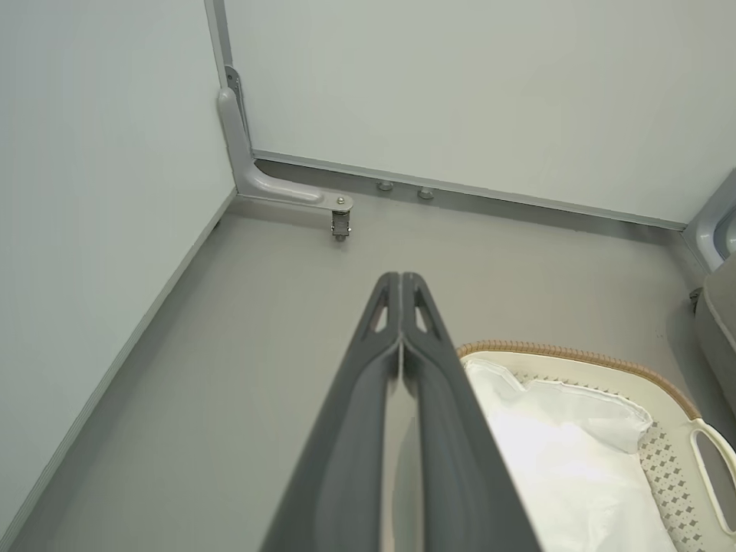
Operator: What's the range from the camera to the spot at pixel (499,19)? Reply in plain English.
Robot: The distance between the lens and the spot at pixel (499,19) is 52.4 centimetres.
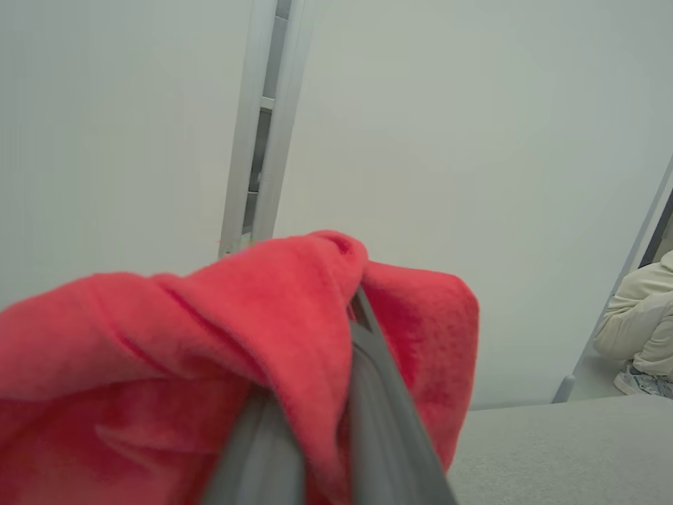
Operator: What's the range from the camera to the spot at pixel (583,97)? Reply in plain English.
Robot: The distance between the lens and the spot at pixel (583,97) is 73.3 centimetres.
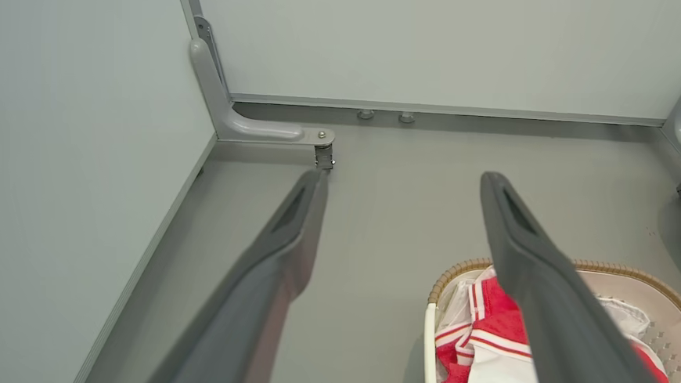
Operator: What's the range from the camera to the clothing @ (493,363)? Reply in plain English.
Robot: The distance between the lens and the clothing @ (493,363) is 34.9 centimetres.
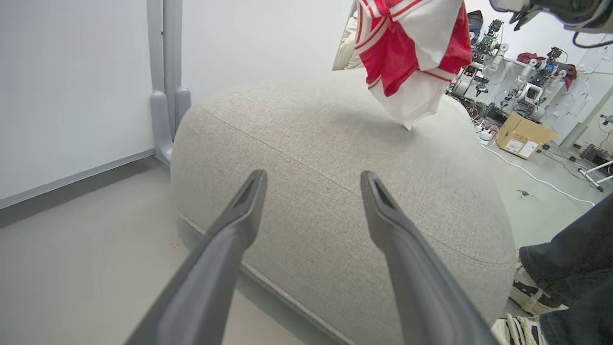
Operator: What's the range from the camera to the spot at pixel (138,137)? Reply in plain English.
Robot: The distance between the lens and the spot at pixel (138,137) is 57.1 centimetres.
